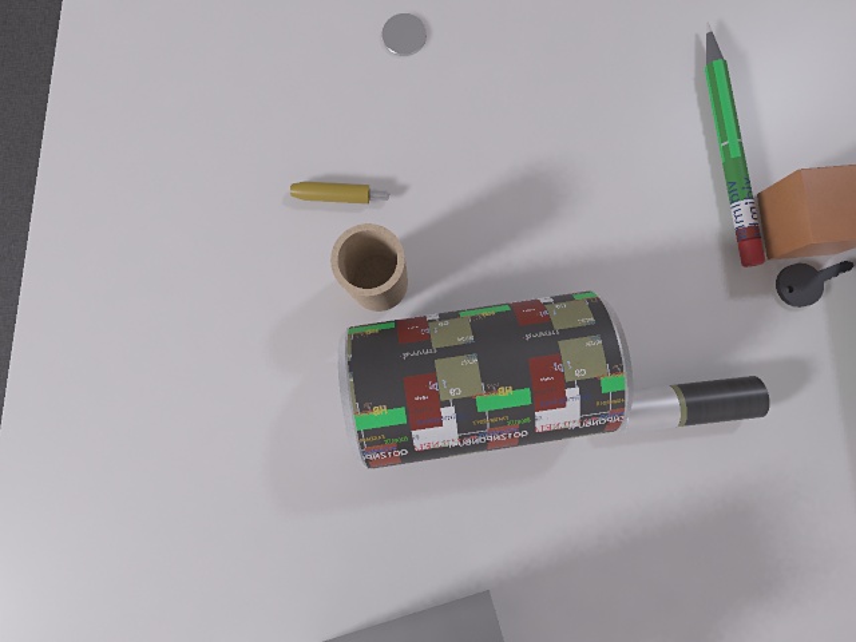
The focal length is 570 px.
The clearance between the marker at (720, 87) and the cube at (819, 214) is 5 millimeters.
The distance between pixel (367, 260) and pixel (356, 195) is 35 millimeters.
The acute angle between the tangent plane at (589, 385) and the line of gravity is 73°.
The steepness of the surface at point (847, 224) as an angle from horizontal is 0°.
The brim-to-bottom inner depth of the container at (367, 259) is 49 millimeters.
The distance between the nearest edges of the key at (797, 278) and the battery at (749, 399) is 47 millimeters.
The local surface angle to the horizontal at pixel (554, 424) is 48°.
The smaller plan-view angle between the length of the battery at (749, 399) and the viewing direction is 86°.
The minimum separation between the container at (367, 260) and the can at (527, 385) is 9 millimeters.
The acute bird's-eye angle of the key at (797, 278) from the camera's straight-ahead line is 52°.
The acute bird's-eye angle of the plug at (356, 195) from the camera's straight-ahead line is 84°.
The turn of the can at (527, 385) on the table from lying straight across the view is 9°.
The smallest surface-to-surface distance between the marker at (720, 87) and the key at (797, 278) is 12 millimeters.
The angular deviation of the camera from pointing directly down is 7°.
